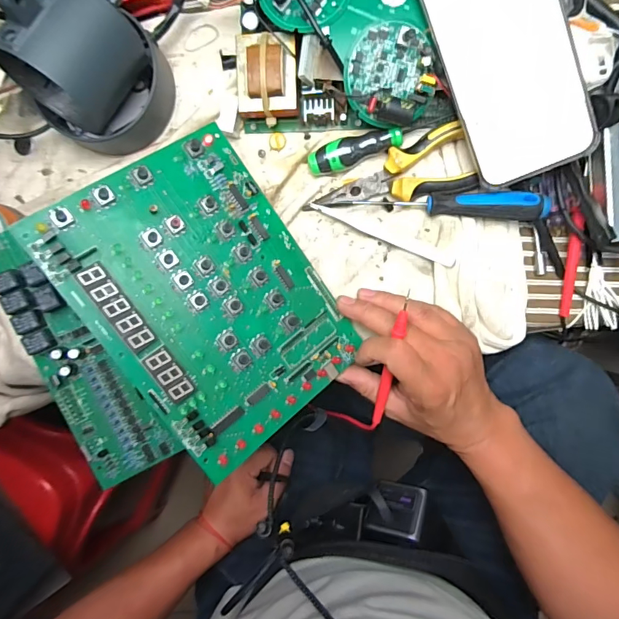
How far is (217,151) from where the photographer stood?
318 millimetres

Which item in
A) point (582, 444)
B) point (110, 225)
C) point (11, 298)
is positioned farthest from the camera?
point (582, 444)

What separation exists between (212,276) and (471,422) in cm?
23.5

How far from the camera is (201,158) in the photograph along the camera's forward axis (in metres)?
0.313

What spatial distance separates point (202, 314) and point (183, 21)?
257mm

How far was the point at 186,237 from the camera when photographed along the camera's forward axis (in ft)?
0.998

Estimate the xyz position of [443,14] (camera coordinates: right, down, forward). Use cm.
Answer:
(9.7, -21.3, 30.2)

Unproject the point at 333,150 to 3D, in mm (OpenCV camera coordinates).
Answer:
(20, -131, 343)

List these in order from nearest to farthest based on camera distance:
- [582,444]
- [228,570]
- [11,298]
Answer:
[11,298], [582,444], [228,570]

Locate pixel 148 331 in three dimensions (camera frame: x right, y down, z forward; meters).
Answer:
(-0.109, 0.015, 0.283)

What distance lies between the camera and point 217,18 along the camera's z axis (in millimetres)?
357

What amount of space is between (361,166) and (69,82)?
0.223 metres

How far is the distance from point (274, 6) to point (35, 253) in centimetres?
24.4

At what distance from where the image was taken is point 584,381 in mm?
371

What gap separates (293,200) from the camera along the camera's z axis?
365 millimetres

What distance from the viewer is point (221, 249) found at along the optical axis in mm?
313

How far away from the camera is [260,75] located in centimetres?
32.5

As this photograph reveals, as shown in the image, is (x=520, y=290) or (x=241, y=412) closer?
(x=241, y=412)

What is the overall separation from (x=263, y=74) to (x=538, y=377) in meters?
0.351

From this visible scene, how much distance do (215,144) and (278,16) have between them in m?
0.104

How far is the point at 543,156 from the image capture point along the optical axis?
30.9 centimetres

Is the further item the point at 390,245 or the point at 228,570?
the point at 228,570

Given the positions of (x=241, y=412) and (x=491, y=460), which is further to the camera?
(x=491, y=460)
